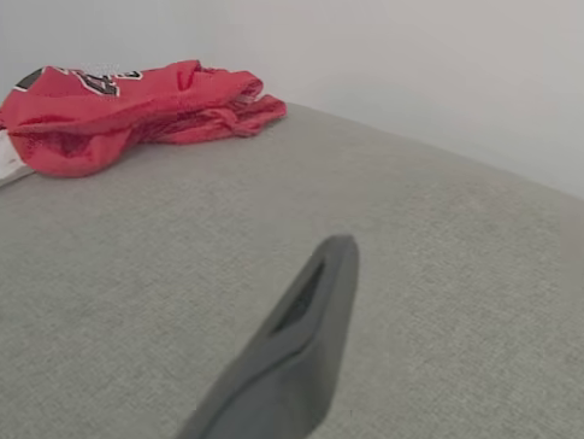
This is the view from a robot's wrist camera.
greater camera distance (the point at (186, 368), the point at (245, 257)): point at (245, 257)
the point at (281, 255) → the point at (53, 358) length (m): 0.124
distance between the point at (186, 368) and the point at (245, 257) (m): 0.086
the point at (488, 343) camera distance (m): 0.299
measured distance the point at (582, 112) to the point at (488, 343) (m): 0.326
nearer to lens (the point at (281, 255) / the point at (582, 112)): point at (281, 255)
